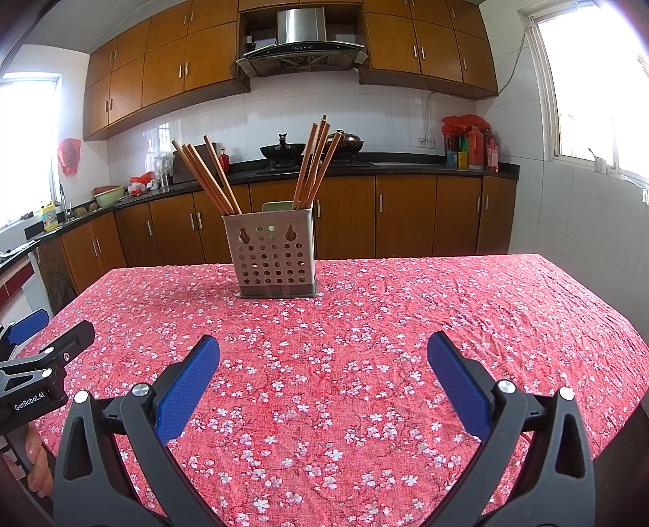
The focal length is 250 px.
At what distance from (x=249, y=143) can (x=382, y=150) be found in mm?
1087

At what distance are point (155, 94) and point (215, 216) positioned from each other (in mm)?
1162

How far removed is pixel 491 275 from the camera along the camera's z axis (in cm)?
43.2

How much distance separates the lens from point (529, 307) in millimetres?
315

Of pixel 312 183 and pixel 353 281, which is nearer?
pixel 312 183

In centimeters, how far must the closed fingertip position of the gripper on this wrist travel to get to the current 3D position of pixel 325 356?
16.5

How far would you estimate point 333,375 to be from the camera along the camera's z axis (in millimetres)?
249

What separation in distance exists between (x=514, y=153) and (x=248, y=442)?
221.8cm

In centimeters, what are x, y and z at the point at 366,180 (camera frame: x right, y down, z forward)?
(25.0, -49.8, 142.9)

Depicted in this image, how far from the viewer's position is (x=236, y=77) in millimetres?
1289

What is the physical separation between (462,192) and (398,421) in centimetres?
166.2

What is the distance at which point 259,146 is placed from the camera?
1814 millimetres

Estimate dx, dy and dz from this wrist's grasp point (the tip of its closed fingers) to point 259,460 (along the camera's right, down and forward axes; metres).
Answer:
(-0.055, 0.129, 0.027)

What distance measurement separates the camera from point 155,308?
37.1 centimetres

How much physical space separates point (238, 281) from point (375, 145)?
6.080 ft

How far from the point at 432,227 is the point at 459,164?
68.6 centimetres

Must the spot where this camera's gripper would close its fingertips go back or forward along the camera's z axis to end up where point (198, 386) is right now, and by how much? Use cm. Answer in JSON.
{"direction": "back", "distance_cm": 4.2}

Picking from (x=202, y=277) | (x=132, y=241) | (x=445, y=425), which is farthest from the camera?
(x=132, y=241)

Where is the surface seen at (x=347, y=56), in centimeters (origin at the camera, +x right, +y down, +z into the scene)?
(15.9, -144.8, 130.2)

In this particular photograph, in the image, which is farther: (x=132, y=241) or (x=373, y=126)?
(x=373, y=126)

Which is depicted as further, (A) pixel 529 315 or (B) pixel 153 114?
(B) pixel 153 114

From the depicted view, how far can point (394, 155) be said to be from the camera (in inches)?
74.28

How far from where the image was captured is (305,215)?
0.34 m

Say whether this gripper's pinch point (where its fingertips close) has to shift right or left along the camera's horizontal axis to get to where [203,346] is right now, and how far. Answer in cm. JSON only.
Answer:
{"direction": "left", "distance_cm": 5.5}

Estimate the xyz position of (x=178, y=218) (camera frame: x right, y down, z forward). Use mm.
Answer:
(-969, -297, 1443)

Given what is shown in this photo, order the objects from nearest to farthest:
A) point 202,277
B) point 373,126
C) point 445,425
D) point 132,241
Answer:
point 445,425 → point 202,277 → point 132,241 → point 373,126

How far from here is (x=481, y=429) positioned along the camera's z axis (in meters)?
0.05
